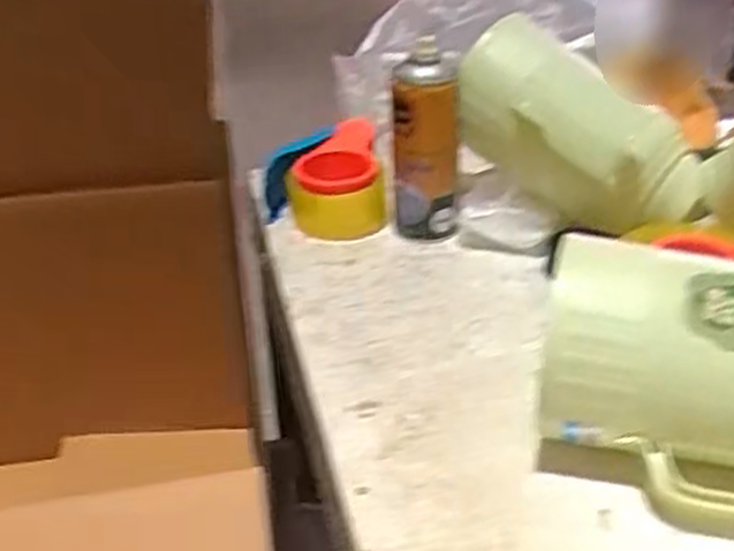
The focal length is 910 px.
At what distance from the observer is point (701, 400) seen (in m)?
0.535

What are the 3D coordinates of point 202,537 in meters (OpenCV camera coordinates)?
(-0.094, 0.150, 0.530)

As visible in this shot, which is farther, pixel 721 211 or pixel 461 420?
pixel 721 211

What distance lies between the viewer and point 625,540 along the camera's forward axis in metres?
0.542

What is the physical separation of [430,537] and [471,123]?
15.48 inches

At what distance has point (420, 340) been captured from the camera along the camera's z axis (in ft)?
2.350

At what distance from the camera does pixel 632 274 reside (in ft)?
1.785

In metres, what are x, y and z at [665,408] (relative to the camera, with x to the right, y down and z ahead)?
(0.181, 0.081, 0.544)

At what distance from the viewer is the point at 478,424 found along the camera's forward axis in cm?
62.9

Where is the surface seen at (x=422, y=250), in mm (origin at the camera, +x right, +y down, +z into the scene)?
(52, -23, 852)

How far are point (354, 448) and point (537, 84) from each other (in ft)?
1.166

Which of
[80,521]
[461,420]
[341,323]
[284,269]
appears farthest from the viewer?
[284,269]

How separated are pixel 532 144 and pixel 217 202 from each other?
0.312 metres

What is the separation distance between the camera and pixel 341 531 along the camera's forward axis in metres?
0.558

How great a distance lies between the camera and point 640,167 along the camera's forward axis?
2.503 ft

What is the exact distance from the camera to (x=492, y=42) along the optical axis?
766 mm

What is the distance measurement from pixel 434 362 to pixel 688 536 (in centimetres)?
23.0

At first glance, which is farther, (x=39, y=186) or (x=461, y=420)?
(x=39, y=186)

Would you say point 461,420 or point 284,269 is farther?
point 284,269

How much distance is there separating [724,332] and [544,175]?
15.00 inches

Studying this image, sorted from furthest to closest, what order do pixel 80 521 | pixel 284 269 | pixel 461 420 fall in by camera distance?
pixel 284 269 → pixel 461 420 → pixel 80 521

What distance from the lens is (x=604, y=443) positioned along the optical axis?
57.1 centimetres

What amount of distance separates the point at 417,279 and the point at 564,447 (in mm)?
257
